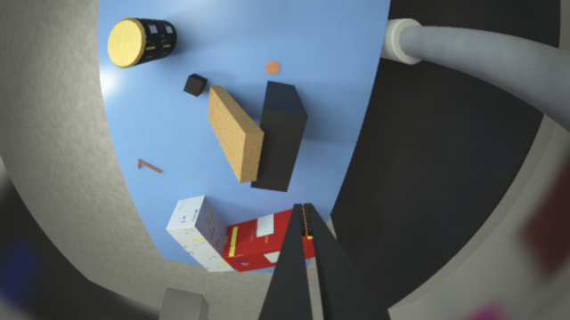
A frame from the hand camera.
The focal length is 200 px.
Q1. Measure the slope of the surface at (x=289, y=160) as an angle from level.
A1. 0°

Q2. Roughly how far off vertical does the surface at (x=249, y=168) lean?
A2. 63°

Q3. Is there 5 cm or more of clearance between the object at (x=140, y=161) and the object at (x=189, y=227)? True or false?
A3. true

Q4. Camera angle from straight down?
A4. 33°

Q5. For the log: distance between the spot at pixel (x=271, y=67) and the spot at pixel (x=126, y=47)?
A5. 23 cm

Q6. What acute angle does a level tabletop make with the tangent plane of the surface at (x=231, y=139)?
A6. 63°

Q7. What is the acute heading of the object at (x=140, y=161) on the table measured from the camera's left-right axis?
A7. 31°

